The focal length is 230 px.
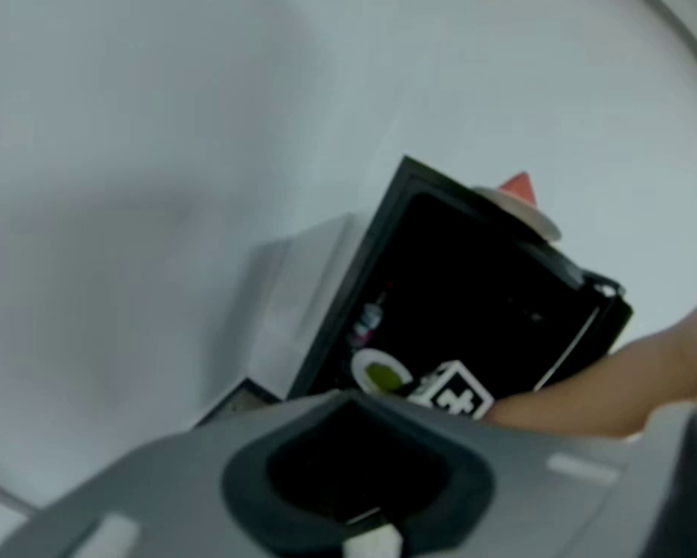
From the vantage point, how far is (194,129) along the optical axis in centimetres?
26.6

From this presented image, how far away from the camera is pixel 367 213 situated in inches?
26.99

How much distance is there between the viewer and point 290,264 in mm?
781

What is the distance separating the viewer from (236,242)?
514 mm

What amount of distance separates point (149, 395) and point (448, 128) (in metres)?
1.102

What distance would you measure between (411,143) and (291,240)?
49.8 cm

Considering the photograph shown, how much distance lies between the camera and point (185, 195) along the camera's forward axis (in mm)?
321

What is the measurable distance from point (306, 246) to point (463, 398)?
2.121 feet

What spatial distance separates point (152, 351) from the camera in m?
0.391

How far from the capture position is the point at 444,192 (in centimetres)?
26.6

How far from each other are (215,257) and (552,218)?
964 millimetres

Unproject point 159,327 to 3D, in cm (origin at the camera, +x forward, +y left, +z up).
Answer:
(39.2, 40.3, -10.3)

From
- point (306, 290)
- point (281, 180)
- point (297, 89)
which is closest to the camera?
point (297, 89)

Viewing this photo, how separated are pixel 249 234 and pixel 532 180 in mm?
841

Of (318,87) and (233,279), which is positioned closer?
(318,87)

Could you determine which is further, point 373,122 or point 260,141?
point 373,122

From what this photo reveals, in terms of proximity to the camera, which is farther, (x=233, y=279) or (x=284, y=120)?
(x=233, y=279)

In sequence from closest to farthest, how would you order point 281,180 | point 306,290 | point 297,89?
point 297,89
point 281,180
point 306,290

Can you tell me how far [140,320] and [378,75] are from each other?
89.3cm

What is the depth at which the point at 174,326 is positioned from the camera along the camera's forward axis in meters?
0.436

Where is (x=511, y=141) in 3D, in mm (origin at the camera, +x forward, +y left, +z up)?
(536, -495, 418)

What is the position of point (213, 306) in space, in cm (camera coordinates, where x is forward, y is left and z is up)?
(54.5, 35.9, -7.3)

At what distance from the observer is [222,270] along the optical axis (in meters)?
0.519
